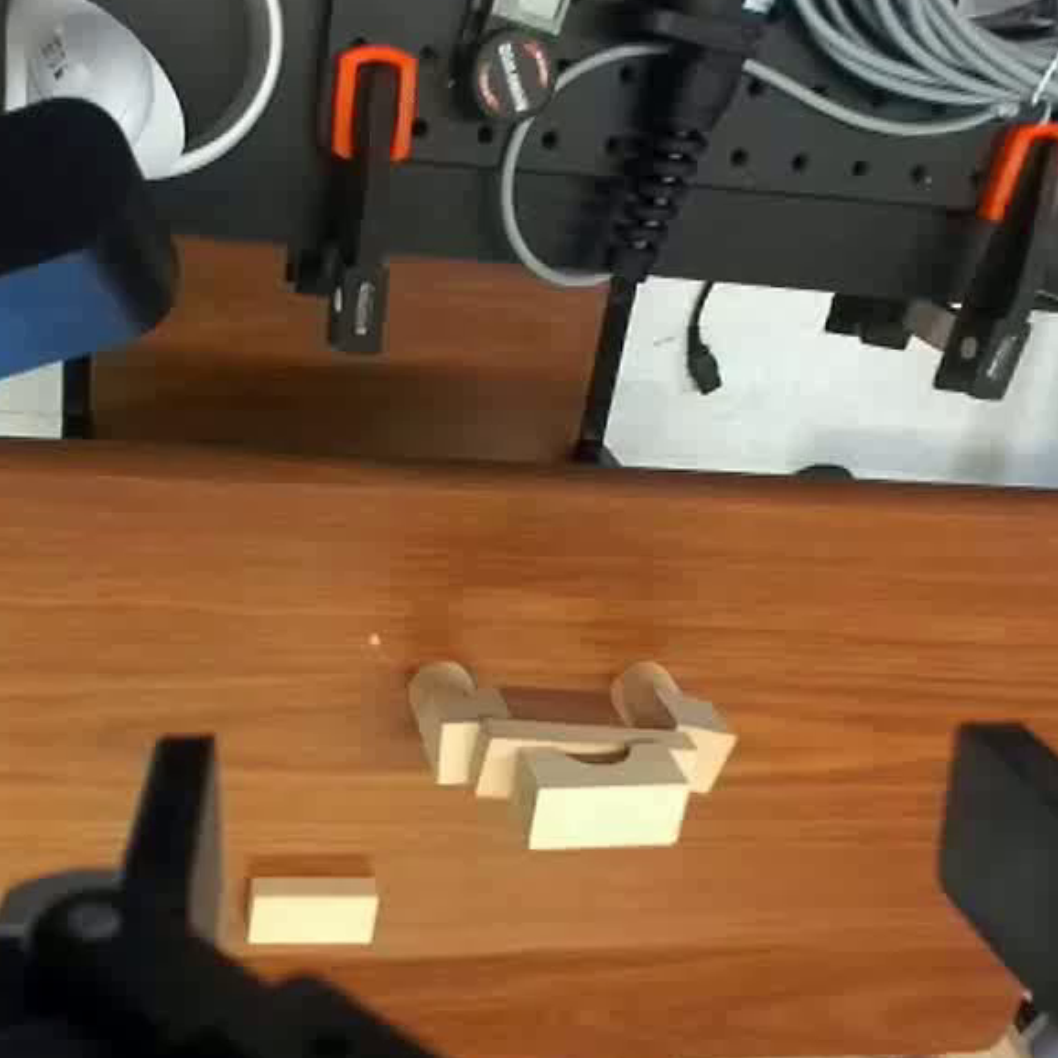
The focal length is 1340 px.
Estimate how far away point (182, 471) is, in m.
0.55
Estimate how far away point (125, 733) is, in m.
0.61
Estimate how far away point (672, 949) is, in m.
0.75
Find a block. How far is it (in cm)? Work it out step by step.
Position in the image: (592, 806)
Endpoints: (513, 800), (690, 793)
Size in the image = √((690 − 513)² + (800 − 793)²) = 177 px
Actual size ≈ 7.3 cm
Depth = focal length × actual size ÷ size in the image = 1340 × 7.3 ÷ 177 = 55.3 cm
